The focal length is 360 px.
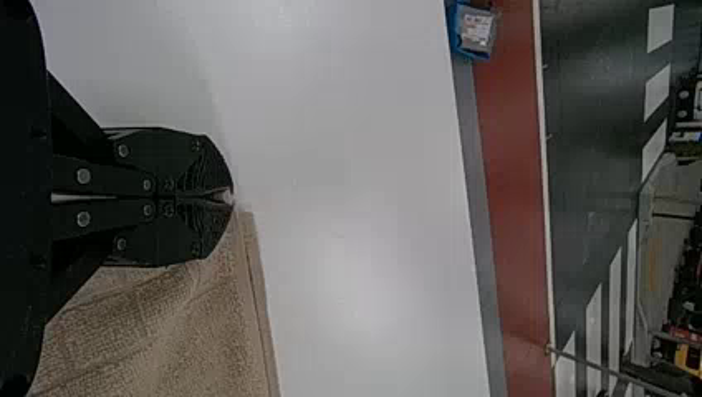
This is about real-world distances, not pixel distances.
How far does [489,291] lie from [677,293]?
28.242 ft

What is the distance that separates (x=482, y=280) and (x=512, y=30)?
1540mm

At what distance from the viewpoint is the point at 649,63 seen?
495.9 centimetres

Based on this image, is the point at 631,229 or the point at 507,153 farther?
the point at 631,229

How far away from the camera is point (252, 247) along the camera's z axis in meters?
0.23

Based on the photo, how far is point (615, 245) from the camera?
173.02 inches

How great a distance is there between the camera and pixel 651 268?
6090mm

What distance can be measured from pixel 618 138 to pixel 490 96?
3.06 metres

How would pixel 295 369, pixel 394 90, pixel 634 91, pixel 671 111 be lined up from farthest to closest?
1. pixel 671 111
2. pixel 634 91
3. pixel 394 90
4. pixel 295 369

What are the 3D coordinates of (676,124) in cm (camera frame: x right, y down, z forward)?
(627.0, -139.4, 684.6)

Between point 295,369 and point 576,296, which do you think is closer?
point 295,369

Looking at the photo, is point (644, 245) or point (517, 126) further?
point (644, 245)

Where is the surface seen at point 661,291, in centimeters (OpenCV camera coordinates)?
(601.7, 184.5, 688.3)

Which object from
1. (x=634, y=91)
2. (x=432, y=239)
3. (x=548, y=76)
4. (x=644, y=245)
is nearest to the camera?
(x=432, y=239)

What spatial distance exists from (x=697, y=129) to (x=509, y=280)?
704.2cm

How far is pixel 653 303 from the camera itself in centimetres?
637.0

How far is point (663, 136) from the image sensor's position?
6.12 m

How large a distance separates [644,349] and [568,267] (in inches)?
178.61

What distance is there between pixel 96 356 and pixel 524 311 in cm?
295.3

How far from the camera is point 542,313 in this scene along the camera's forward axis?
2.92m

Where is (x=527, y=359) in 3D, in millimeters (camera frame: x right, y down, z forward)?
(1377, 1275, 2780)

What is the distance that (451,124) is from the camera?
0.37m

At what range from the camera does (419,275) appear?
13.97 inches
